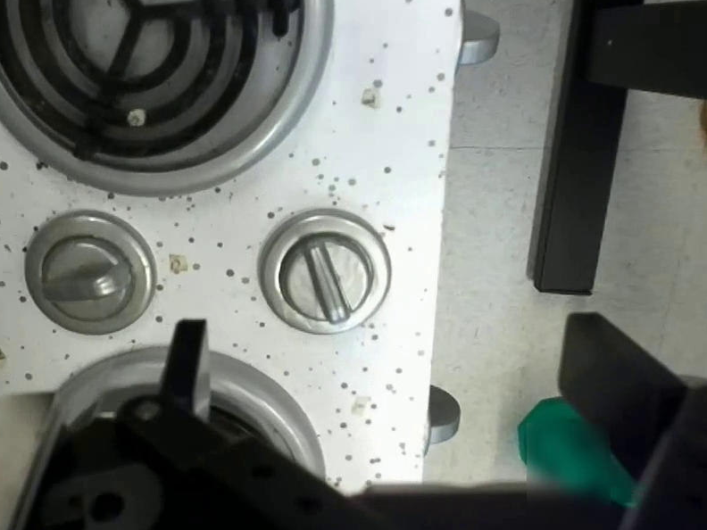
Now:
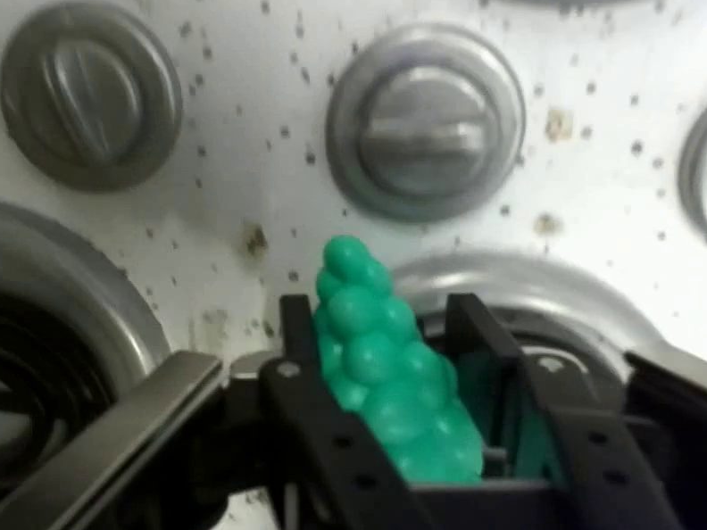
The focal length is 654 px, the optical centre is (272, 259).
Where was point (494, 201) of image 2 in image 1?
[150, 313]
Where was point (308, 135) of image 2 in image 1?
[17, 283]
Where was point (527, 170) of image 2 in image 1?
[165, 293]
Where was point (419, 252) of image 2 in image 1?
[109, 352]
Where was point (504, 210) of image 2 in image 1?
[158, 318]
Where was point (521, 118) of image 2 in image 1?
[151, 262]
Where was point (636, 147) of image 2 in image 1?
[230, 272]
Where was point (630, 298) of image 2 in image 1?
[253, 366]
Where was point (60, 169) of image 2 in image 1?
out of view
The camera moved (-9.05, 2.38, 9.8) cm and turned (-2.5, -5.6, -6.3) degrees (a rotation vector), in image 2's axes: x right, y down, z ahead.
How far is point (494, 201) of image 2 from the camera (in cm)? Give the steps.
Match in image 1: (150, 313)
Lens distortion: small
Corrected for the turn = (150, 313) rotated by (2.5, 5.6, 6.3) degrees = (212, 274)
Shift in x = 212 - 494 = -282 px
Pixels from centre = 212 - 272 = -60 px
Depth = (focal length * move right - pixels from centre * move ahead) / shift = (654 * (-9.05) - (-60) * 9.8) / (-282) = (-5918.7 - (-588)) / (-282) = -5330.7 / (-282) = 18.9 cm
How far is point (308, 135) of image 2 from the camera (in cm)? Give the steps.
Match in image 1: (17, 283)
Lens distortion: small
Corrected for the turn = (17, 283) rotated by (2.5, 5.6, 6.3) degrees = (88, 230)
Shift in x = 88 - 308 = -220 px
Pixels from centre = 88 - 272 = -184 px
Depth = (focal length * move right - pixels from centre * move ahead) / shift = (654 * (-9.05) - (-184) * 9.8) / (-220) = (-5918.7 - (-1803.2)) / (-220) = -4115.5 / (-220) = 18.7 cm
